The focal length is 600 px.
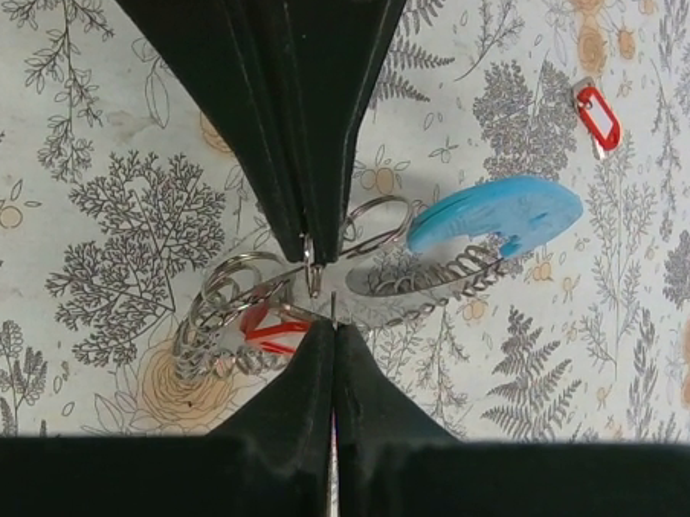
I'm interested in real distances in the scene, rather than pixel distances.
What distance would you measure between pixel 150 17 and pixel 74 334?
6.31 inches

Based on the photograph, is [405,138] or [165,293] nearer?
[165,293]

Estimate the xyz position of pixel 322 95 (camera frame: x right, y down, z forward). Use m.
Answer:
(-0.004, -0.027, 0.098)

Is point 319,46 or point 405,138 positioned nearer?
point 319,46

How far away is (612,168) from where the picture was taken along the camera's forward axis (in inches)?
15.47

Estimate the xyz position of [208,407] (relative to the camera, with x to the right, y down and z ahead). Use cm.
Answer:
(-5.7, 6.2, 24.6)

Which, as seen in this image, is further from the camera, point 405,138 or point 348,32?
point 405,138

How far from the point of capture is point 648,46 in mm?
407

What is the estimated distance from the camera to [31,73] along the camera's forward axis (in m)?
0.20

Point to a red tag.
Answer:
[272, 331]

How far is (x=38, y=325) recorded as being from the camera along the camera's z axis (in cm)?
20.8

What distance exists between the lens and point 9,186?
0.20 meters

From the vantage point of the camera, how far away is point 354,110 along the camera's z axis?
10.2cm

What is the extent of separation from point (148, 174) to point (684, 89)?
39.7 centimetres

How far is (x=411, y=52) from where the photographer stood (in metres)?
0.29

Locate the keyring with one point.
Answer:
[440, 278]

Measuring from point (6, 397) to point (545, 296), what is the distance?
0.29m

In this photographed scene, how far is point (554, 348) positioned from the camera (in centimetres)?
37.2

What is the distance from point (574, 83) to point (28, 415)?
1.111ft
